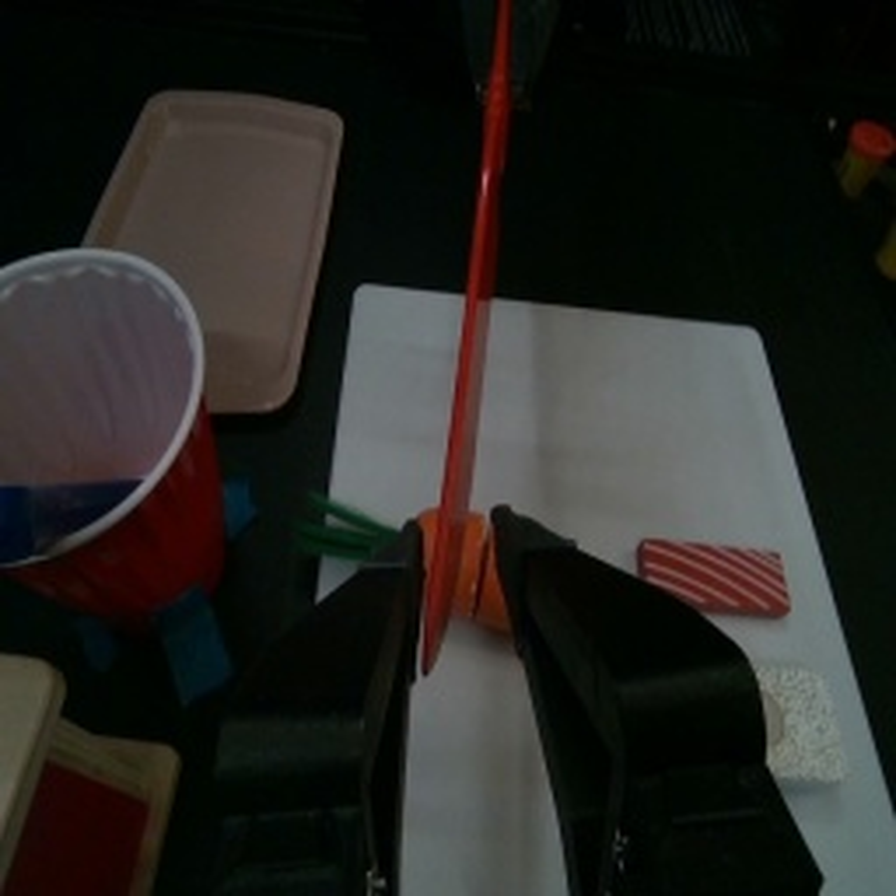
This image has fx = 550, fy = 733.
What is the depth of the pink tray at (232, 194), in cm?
37.9
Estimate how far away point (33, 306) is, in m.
0.230
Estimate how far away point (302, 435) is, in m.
0.336
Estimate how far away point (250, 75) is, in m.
0.487
